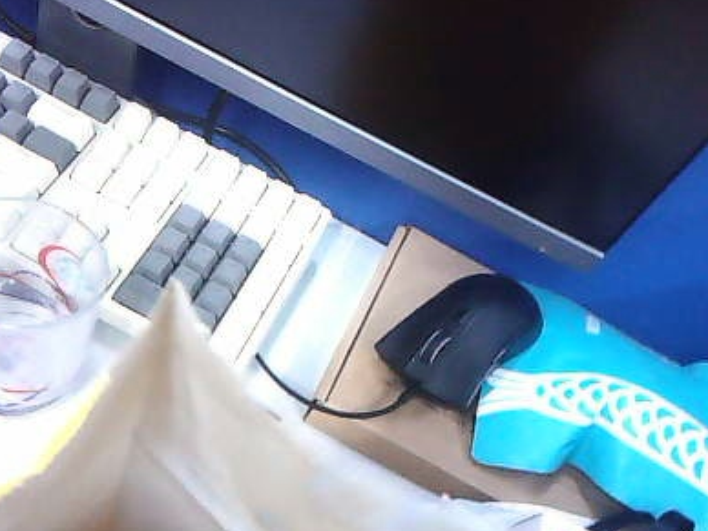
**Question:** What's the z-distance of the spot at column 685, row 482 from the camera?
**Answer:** 473 mm from the camera.

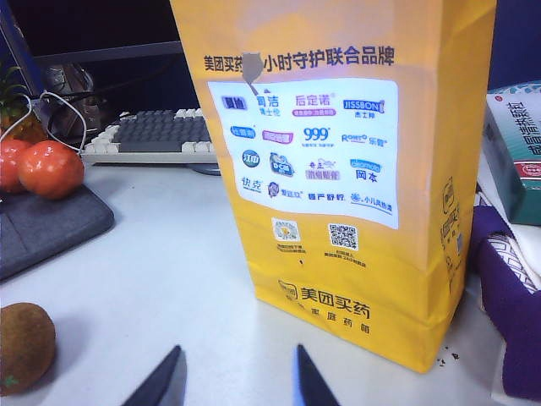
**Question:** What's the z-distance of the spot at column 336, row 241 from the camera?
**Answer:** 250 mm from the camera.

